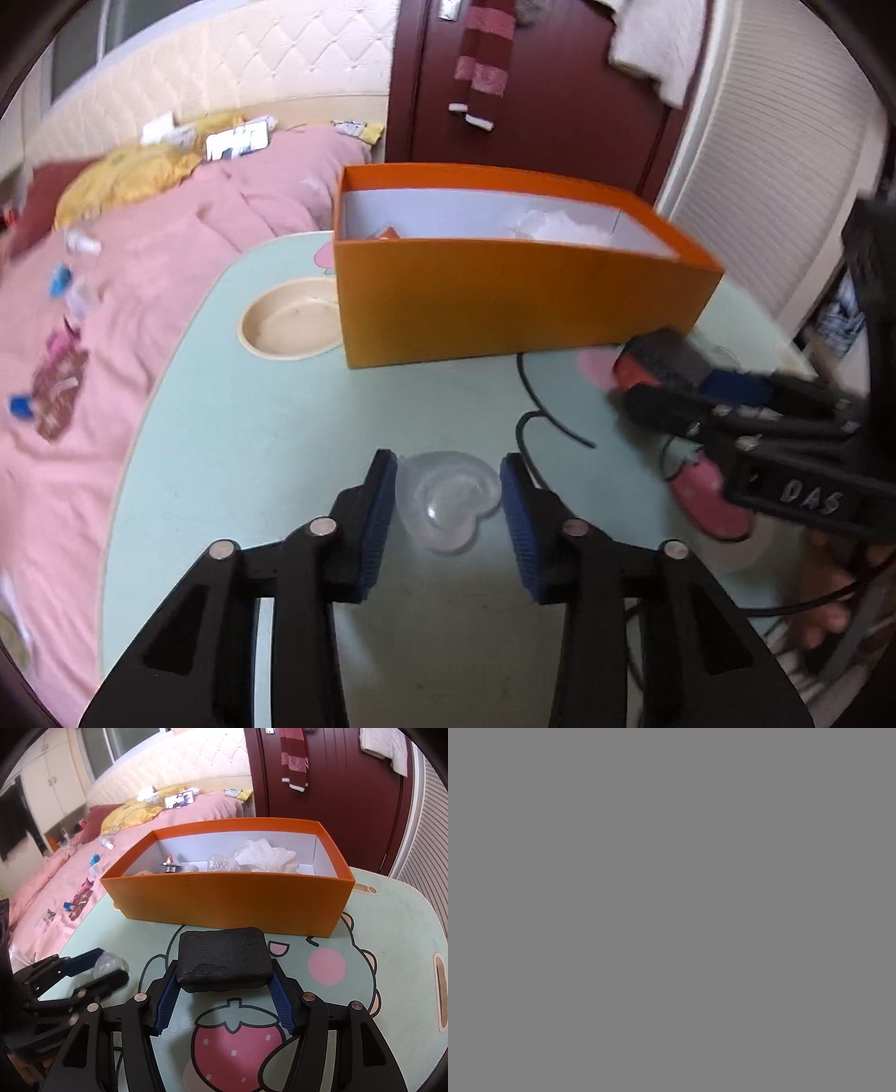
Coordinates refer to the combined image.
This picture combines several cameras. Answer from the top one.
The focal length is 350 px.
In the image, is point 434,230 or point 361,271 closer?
point 361,271

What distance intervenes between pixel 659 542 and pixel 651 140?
1062mm

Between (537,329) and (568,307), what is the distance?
1.9cm

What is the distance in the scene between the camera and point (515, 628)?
0.09m

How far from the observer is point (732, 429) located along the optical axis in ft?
0.29

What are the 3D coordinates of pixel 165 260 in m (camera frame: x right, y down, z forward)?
(-0.340, -0.138, 0.297)

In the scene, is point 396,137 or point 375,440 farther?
point 396,137

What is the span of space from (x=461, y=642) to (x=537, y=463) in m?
0.08

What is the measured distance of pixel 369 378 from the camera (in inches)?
6.39

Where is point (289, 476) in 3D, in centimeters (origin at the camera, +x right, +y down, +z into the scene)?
(-6.2, 4.0, 12.4)

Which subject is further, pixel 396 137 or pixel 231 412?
pixel 396 137

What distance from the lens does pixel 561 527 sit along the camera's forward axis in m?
0.08

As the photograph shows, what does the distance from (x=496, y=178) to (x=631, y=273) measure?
0.13 m

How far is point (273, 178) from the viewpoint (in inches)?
17.31

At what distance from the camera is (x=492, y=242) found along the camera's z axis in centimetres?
12.5

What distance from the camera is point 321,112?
0.66 meters

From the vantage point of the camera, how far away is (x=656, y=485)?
0.13m
